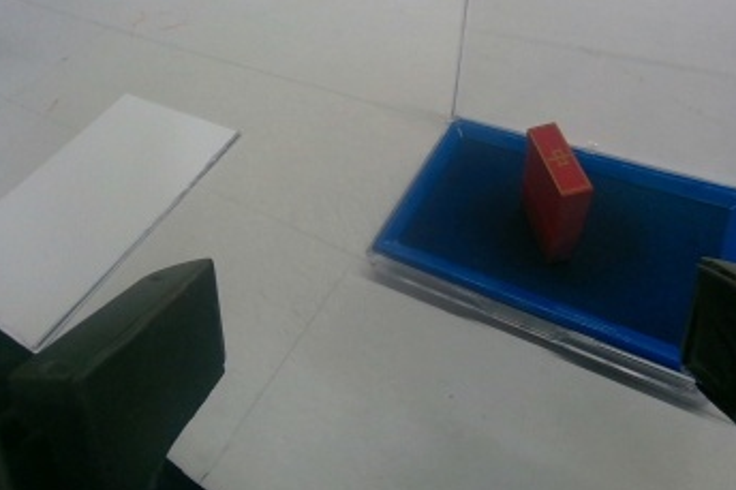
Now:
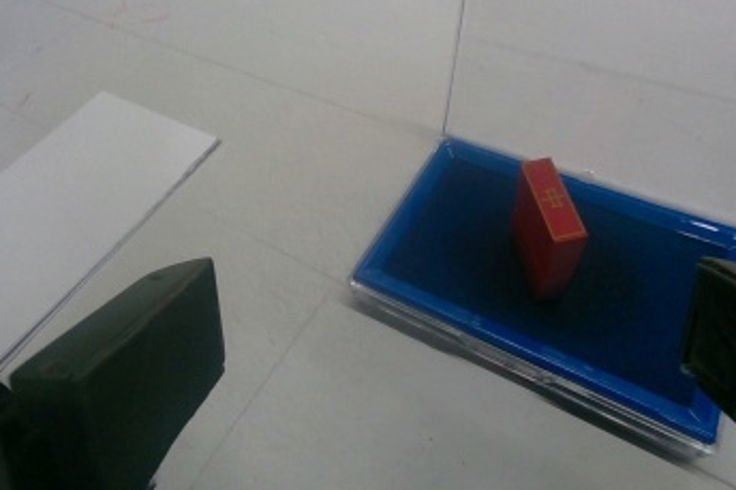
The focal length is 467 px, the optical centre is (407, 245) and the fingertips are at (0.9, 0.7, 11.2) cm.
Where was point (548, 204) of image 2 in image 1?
[555, 163]
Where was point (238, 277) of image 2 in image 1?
[261, 256]
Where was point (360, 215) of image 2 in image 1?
[376, 195]
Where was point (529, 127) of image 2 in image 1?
[534, 107]
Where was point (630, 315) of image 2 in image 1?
[638, 272]
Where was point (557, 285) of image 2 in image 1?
[566, 243]
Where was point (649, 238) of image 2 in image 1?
[652, 201]
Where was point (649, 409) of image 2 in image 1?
[659, 357]
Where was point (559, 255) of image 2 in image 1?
[567, 211]
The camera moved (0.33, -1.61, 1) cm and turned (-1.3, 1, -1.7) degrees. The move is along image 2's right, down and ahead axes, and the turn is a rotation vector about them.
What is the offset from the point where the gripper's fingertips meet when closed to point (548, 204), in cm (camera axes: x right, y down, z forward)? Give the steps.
Same point in image 1: (555, 163)
Lens distortion: small
Corrected for the turn = (555, 163) rotated by (1.3, -1, 1.7) degrees = (549, 157)
Disparity in y = 157 - 204 = -47 px
Pixels from centre = 157 - 245 = -88 px
Depth = (focal length * move down - pixels from centre * move ahead) / disparity = (467 * (-1.61) - (-88) * 1) / (-47) = (-751.87 - (-88)) / (-47) = -663.87 / (-47) = 14.1 cm
Right of the camera = (x - centre x) * depth / focal length = (548 - 407) * 14.1 / 467 = 4.3 cm
Down from the camera = (y - centre y) * depth / focal length = (204 - 245) * 14.1 / 467 = -1.2 cm
Offset = (right, down, depth) - fingertips = (4.3, -1.2, 14.1) - (0.9, 0.7, 11.2) = (3.4, -1.9, 2.9) cm
Between the fingers? no
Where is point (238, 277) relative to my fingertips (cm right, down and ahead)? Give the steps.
Same point in image 1: (261, 256)
Lens distortion: small
Corrected for the turn = (261, 256) rotated by (1.3, -1, 1.7) degrees = (252, 241)
Disparity in y = 241 - 277 = -36 px
Pixels from centre = 241 - 245 = -4 px
Depth = (focal length * move down - pixels from centre * move ahead) / disparity = (467 * (-1.61) - (-4) * 1) / (-36) = (-751.87 - (-4)) / (-36) = -747.87 / (-36) = 20.8 cm
Right of the camera = (x - centre x) * depth / focal length = (238 - 407) * 20.8 / 467 = -7.5 cm
Down from the camera = (y - centre y) * depth / focal length = (277 - 245) * 20.8 / 467 = 1.4 cm
Offset = (right, down, depth) - fingertips = (-7.5, 1.4, 20.8) - (0.9, 0.7, 11.2) = (-8.4, 0.7, 9.6) cm
Between the fingers? no
